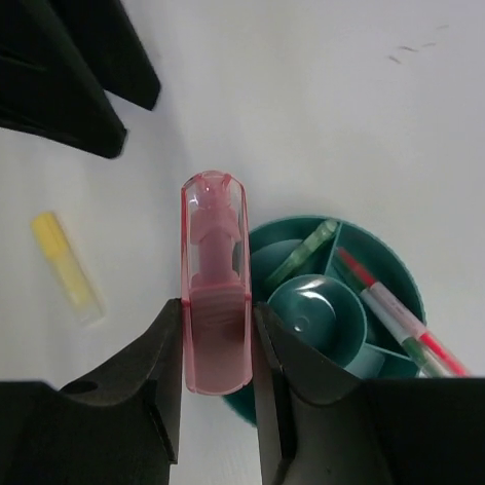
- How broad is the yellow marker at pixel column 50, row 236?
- 2.4 centimetres
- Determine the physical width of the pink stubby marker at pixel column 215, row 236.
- 2.3 centimetres
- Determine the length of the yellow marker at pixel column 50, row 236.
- 11.8 centimetres
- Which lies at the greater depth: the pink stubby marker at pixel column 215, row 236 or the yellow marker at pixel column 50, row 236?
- the yellow marker
